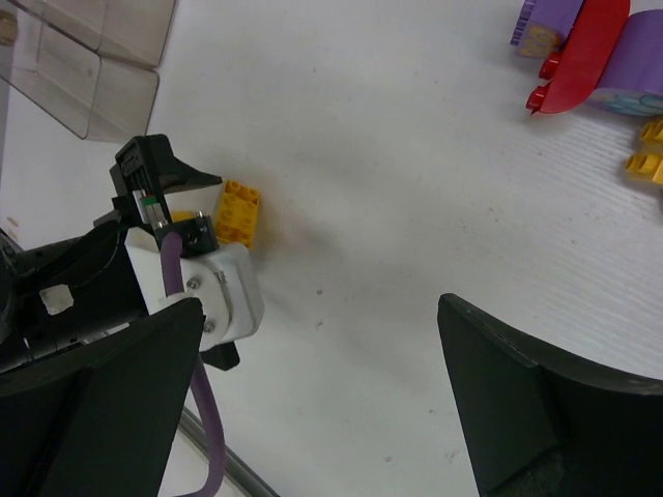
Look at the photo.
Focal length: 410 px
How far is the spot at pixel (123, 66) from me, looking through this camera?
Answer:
14.3 inches.
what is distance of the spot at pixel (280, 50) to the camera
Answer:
12.8 inches.
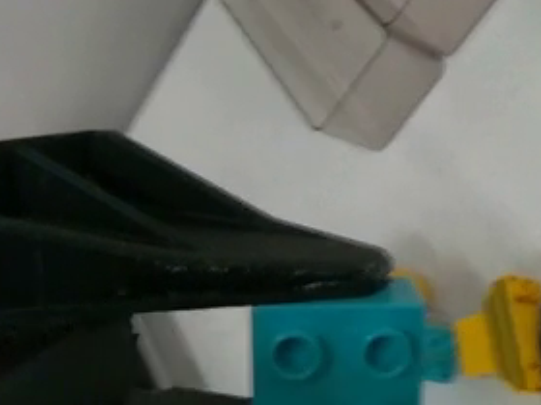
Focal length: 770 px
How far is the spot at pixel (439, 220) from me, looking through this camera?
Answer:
18.3 inches.
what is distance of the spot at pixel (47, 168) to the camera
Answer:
6.4 inches.
